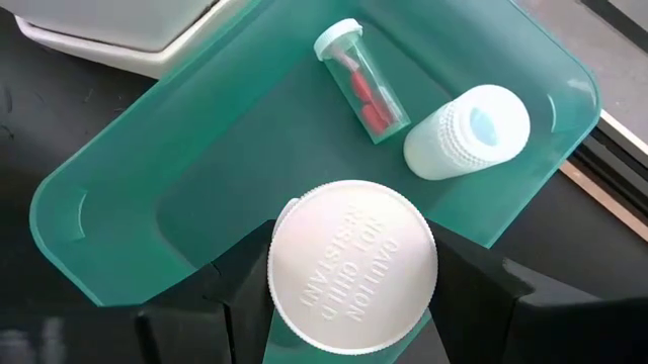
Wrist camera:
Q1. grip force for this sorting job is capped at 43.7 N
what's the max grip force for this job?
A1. 43.7 N

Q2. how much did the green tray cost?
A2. can't tell its price from a photo.

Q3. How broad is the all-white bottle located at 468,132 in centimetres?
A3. 3.1 cm

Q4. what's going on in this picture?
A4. a black gripper has a round white-capped container between its jaws over a green tray that also has a clear vial with red things inside and a white bottle.

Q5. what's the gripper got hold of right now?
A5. a round white-capped container

